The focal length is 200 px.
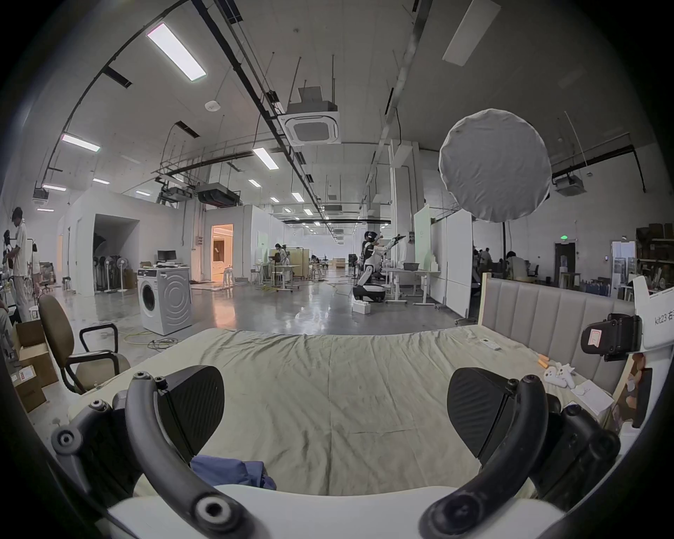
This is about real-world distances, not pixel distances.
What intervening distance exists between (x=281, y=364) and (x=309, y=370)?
0.139 meters

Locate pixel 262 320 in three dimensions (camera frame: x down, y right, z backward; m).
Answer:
(0.814, -1.205, -3.006)

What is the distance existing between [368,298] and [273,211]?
19.171 feet

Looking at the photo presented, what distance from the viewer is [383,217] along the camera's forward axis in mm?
7781

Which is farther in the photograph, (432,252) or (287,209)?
(287,209)

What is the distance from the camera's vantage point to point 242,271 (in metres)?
6.854

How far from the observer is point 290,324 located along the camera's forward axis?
113.83 inches

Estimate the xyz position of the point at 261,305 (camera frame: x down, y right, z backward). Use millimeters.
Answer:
(741, -1617, -4017)

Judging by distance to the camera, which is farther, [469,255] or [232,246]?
[232,246]

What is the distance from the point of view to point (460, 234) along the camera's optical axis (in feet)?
9.369

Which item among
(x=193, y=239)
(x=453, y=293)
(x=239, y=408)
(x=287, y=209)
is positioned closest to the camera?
(x=239, y=408)

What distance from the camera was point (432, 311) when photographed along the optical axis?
3.437 metres

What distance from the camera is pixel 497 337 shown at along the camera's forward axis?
3.028 ft

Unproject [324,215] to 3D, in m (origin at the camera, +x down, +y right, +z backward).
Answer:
(-2.261, -0.545, -8.042)

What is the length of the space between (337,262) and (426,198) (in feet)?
13.221

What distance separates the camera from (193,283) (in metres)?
6.040

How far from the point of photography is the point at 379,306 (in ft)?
12.951

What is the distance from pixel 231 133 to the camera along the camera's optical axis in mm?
4869

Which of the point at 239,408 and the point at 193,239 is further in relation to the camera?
the point at 193,239

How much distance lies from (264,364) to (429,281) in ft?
14.704

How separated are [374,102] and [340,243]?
5.215 metres

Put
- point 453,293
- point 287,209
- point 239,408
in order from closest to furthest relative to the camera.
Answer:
1. point 239,408
2. point 453,293
3. point 287,209

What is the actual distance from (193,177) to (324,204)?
5615 mm
